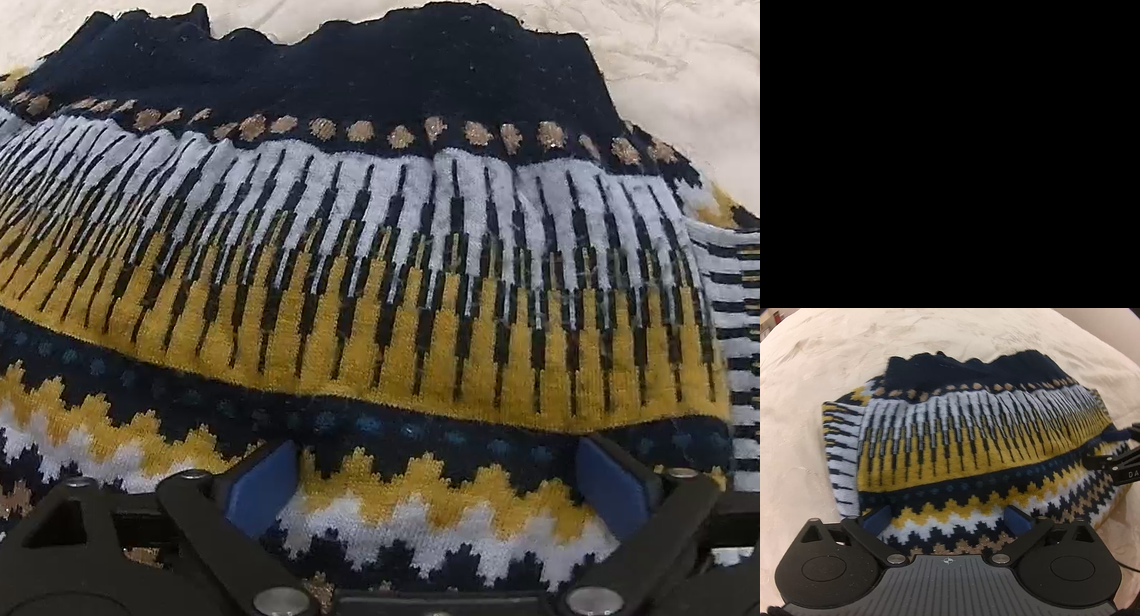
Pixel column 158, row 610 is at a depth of 2.1 inches.
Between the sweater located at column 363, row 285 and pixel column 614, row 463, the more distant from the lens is the sweater located at column 363, row 285.
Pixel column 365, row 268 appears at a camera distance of 6.7 inches.
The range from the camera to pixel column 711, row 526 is 2.8 inches.
